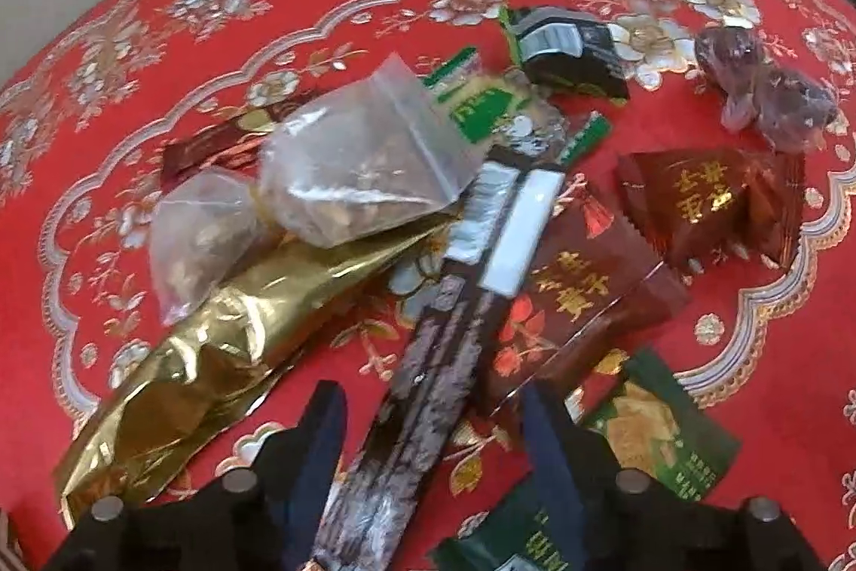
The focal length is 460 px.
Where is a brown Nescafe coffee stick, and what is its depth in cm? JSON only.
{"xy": [509, 204], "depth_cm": 13.0}
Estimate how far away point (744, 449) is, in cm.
12.3
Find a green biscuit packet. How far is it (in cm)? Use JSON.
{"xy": [505, 568], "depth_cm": 10.9}
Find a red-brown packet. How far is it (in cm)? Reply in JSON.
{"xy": [685, 200], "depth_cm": 14.2}
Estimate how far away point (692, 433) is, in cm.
12.2
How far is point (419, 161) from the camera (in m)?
0.134
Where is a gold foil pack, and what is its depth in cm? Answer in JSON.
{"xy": [215, 366], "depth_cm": 13.0}
